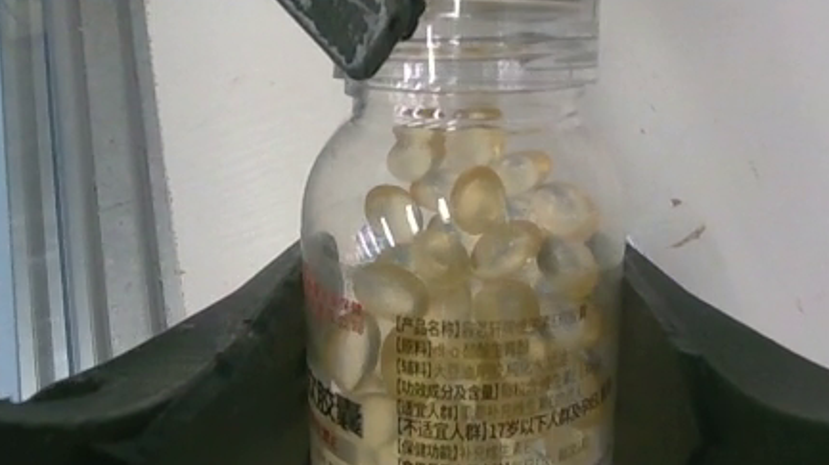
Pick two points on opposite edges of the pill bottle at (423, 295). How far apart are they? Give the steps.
Actual size ≈ 4.6 cm
Edge pixels: (305, 295), (617, 295)
Apparent size = 617 - 305 = 312 px
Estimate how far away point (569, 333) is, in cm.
10.3
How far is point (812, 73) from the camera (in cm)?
33.1
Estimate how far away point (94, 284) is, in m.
0.36
